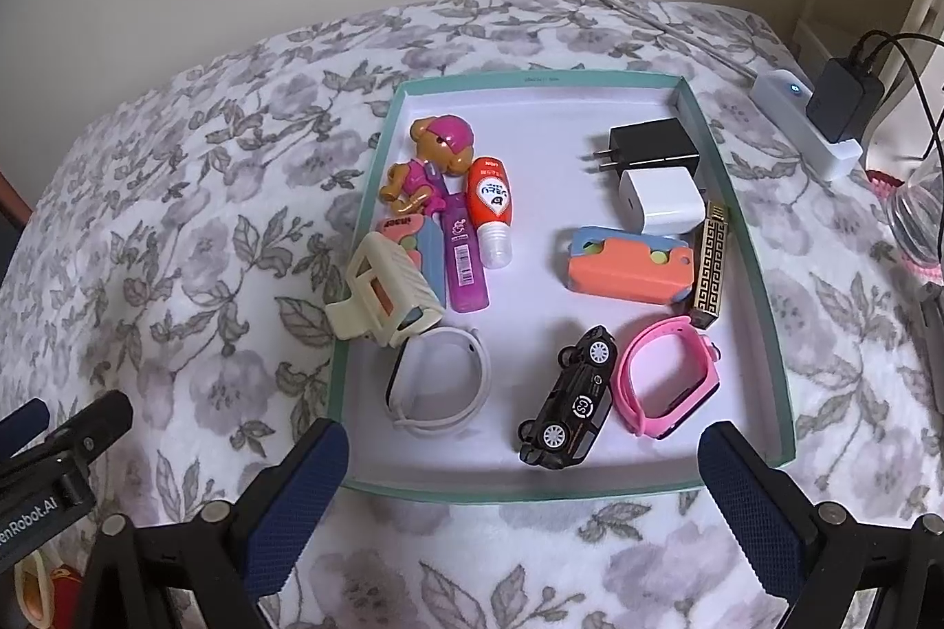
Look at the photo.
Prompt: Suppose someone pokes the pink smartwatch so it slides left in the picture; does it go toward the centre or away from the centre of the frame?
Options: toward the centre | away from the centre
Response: toward the centre

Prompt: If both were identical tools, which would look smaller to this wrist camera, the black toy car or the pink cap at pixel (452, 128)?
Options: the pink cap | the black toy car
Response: the pink cap

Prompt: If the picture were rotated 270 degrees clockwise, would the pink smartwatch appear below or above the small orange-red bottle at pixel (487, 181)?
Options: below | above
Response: above

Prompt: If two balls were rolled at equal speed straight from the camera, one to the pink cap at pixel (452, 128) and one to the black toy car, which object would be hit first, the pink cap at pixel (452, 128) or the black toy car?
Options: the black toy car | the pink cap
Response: the black toy car

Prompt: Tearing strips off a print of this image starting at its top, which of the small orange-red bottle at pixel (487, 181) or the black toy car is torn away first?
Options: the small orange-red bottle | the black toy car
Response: the small orange-red bottle

